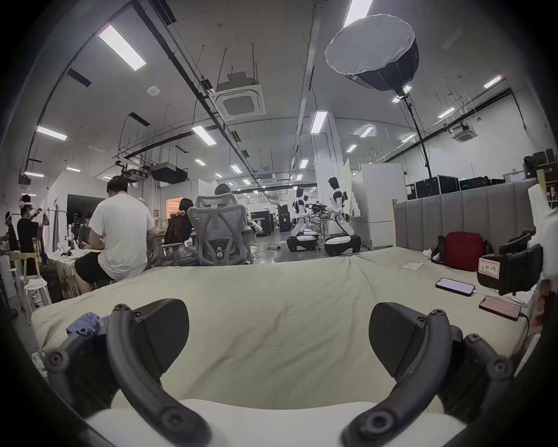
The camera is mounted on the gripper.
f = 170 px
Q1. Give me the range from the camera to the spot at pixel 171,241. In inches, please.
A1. Approximately 60.7 inches.

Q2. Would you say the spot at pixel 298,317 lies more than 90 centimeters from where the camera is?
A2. Nope.

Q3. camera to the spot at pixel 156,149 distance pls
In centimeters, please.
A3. Approximately 539.1 centimeters.

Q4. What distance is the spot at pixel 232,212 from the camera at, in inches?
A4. Approximately 53.7 inches.

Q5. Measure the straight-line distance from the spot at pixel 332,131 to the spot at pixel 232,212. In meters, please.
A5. Approximately 5.979 meters.

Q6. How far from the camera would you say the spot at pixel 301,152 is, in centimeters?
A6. Approximately 684.0 centimeters.

